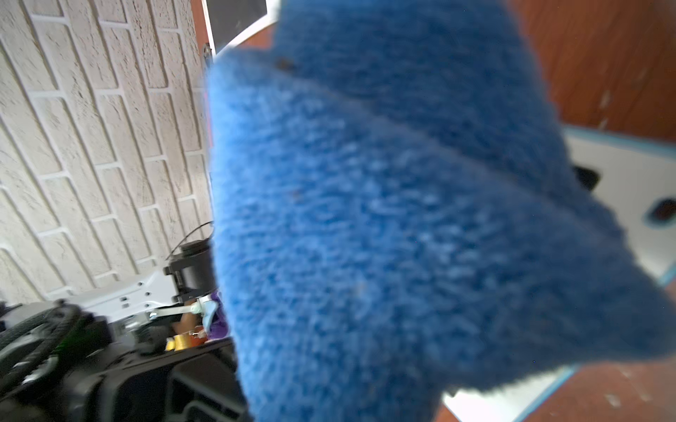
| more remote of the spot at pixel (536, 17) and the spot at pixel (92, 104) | The spot at pixel (92, 104). |
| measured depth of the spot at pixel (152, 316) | 15 in. |
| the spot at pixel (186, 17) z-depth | 21 in. |
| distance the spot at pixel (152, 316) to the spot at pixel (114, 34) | 21 in. |
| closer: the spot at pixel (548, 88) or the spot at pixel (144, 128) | The spot at pixel (548, 88). |
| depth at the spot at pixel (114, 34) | 19 in. |
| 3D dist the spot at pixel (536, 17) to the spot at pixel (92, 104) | 28 in. |
